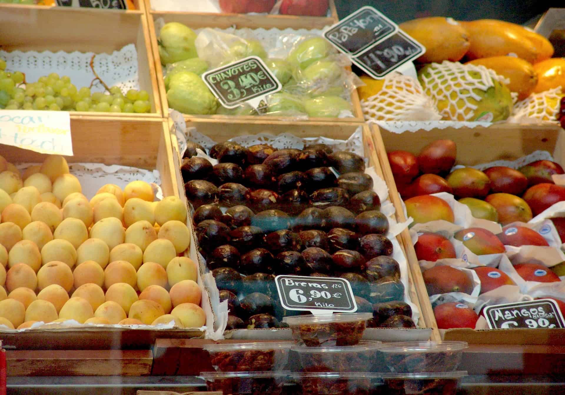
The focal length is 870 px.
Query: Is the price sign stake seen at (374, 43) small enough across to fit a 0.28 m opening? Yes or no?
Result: Yes
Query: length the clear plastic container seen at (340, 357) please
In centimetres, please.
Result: 11 cm
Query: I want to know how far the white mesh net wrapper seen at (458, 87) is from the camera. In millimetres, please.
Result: 1733 mm
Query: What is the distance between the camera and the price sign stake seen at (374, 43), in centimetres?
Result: 176 cm
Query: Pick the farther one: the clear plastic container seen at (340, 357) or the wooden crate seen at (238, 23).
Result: The wooden crate
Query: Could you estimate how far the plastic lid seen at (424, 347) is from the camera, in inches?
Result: 45 in
